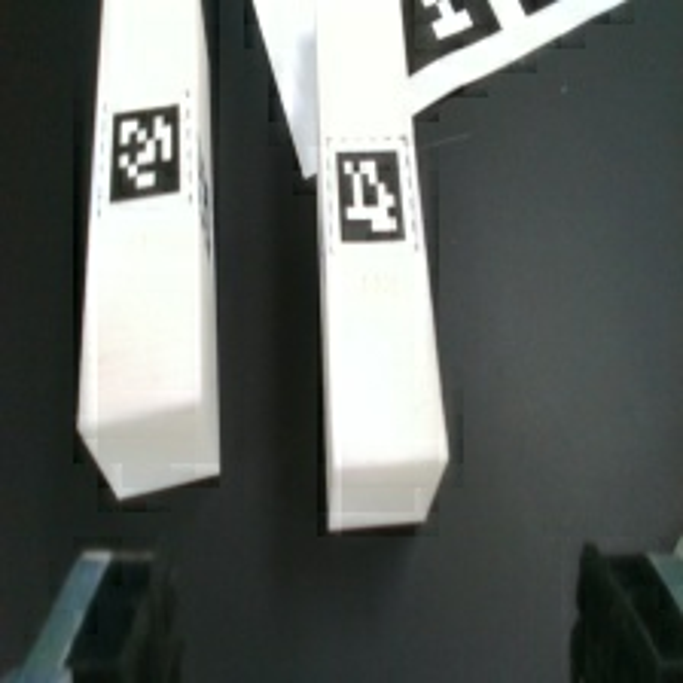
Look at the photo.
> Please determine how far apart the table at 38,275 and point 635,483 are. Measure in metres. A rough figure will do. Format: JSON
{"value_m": 0.21}
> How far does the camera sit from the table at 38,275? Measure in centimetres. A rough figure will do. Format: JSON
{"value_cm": 17}
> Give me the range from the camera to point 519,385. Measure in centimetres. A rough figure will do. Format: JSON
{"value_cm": 17}
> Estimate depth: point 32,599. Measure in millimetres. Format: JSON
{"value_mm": 138}
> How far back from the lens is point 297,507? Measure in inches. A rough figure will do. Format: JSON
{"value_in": 6}
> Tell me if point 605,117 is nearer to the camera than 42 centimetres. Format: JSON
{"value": true}
